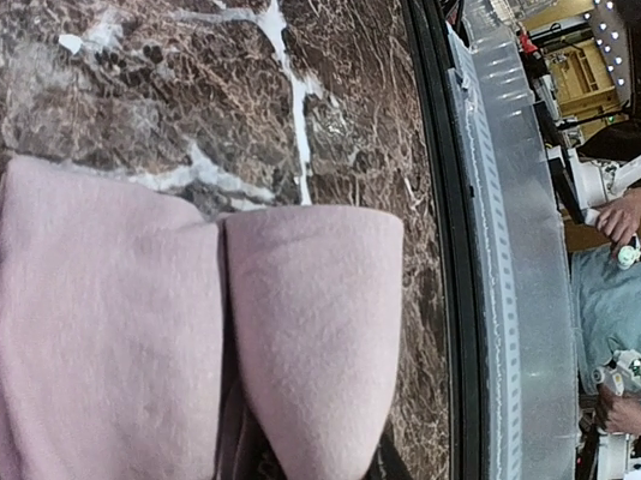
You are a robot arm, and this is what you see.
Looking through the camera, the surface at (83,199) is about 6.3 centimetres away.
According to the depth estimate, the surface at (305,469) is 7.3 centimetres from the camera.
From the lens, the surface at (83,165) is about 7.5 centimetres away.
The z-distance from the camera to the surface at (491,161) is 30.0 centimetres.
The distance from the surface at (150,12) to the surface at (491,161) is 27.4 centimetres.
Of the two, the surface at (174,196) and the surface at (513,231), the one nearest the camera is the surface at (174,196).
